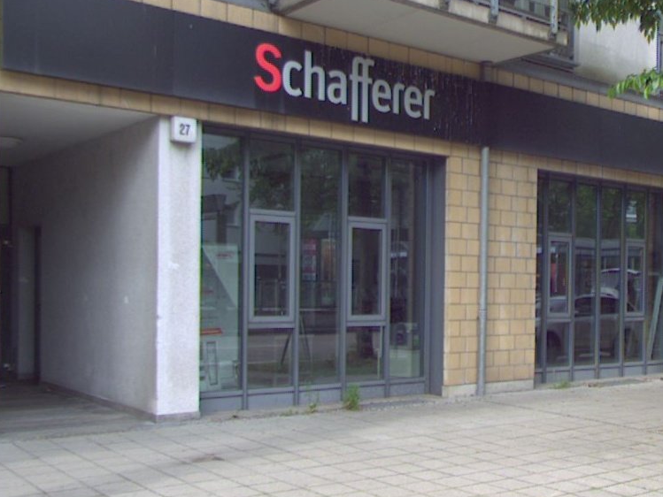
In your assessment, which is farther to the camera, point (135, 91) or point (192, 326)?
point (192, 326)

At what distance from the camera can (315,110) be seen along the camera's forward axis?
9.77 metres

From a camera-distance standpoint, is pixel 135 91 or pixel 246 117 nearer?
pixel 135 91

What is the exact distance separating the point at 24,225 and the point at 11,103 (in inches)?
181

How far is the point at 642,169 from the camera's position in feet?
43.4

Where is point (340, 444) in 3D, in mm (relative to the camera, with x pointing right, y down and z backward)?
(86, 1684, -7795)

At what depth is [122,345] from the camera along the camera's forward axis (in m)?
9.75

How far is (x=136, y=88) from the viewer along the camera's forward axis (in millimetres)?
8751

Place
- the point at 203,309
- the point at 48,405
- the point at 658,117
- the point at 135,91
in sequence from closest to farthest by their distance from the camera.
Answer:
the point at 135,91 → the point at 48,405 → the point at 203,309 → the point at 658,117

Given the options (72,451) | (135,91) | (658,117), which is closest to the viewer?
(72,451)

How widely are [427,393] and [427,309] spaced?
1.04 m

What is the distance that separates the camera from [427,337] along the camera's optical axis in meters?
11.3

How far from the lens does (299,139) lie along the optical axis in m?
10.3

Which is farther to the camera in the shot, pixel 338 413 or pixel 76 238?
pixel 76 238

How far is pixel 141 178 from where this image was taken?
939cm

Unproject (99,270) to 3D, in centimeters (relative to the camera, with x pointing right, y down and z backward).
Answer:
(-260, 25, -1039)

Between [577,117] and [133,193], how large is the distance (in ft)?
20.4

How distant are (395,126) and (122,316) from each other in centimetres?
369

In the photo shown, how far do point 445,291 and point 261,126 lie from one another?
3.14 m

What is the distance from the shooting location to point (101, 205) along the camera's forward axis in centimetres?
1034

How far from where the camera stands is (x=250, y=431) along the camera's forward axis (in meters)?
8.42

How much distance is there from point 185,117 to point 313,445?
3.47 meters

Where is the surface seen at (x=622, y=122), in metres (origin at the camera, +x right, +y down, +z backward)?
(4.33, -1.81, -12.76)
